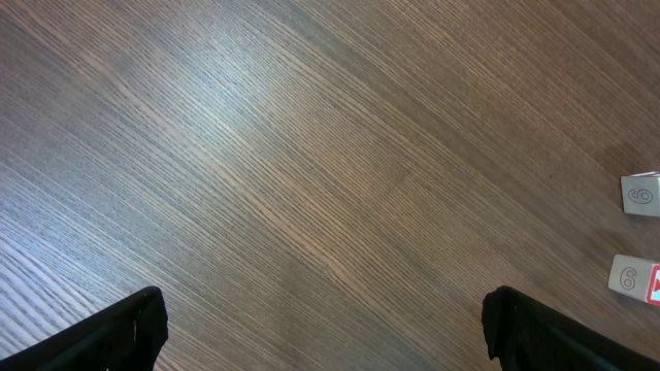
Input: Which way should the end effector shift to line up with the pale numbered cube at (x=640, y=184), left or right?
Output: Looks like right.
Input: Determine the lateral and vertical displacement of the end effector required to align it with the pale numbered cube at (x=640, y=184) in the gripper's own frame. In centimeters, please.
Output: It's 23.8 cm to the right and 3.9 cm down.
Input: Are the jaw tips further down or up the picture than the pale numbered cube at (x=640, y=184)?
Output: In the picture, the jaw tips appear further down.
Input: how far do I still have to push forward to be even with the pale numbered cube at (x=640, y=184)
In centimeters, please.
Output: The pale numbered cube at (x=640, y=184): 15.9 cm.
